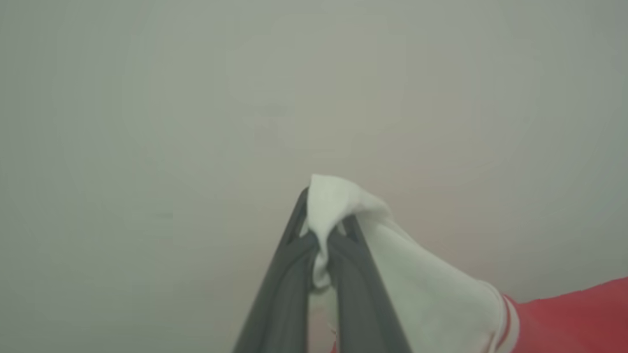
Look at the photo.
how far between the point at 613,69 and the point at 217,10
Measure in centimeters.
I'd say 54.2 cm.
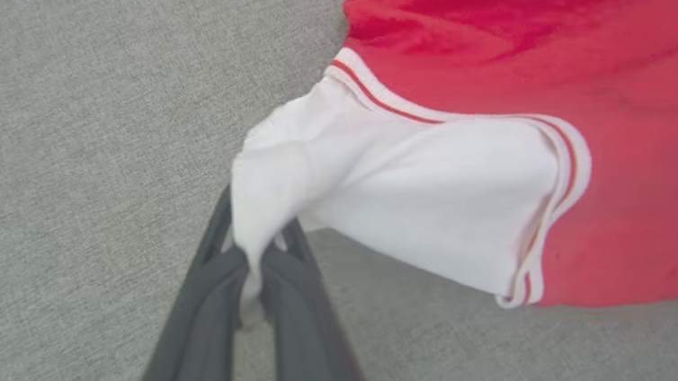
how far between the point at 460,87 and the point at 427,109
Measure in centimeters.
I'd say 2.5 cm.
